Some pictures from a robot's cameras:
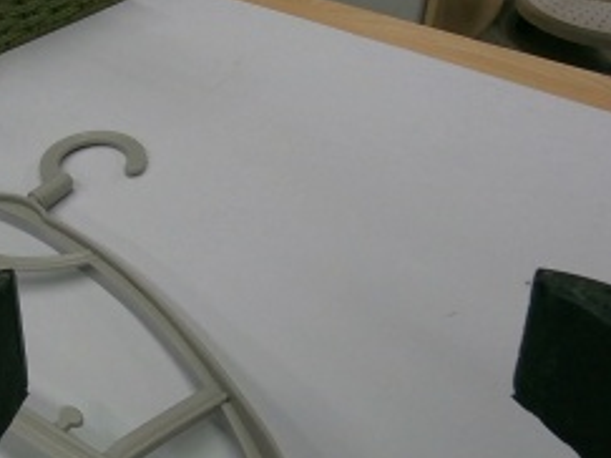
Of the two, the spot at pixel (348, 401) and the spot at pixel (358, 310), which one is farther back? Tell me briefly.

That's the spot at pixel (358, 310).

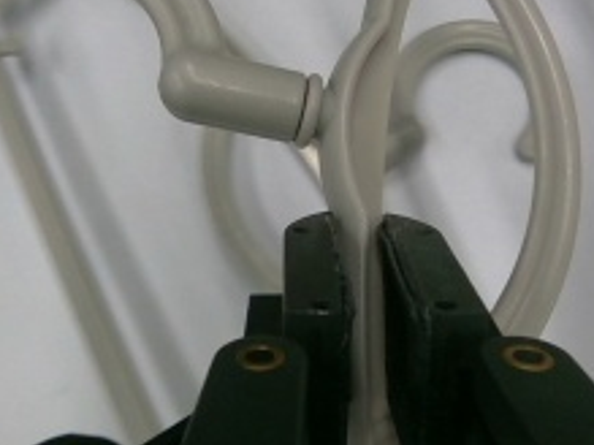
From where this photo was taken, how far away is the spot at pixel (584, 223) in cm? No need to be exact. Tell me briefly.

Depth: 19 cm.

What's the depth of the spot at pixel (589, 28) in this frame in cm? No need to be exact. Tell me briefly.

Roughly 21 cm.

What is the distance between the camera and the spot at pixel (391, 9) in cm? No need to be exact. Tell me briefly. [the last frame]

I'd estimate 10 cm.

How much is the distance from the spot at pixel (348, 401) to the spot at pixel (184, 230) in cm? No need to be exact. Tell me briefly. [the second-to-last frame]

That's roughly 12 cm.

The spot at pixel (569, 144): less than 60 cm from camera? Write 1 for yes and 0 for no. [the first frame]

1

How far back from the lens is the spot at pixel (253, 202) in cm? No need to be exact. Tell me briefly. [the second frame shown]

21 cm from the camera.

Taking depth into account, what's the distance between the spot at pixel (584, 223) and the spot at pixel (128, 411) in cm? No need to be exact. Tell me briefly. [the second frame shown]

Best guess: 17 cm.

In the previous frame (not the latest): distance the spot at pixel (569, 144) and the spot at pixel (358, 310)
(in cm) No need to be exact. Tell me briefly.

Looks like 19 cm.

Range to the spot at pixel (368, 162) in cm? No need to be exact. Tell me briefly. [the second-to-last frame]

34 cm, roughly.

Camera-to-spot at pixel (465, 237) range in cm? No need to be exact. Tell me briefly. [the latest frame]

It's 20 cm away.

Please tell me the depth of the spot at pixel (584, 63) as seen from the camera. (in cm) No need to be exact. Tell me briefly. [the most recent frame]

I'd say 21 cm.

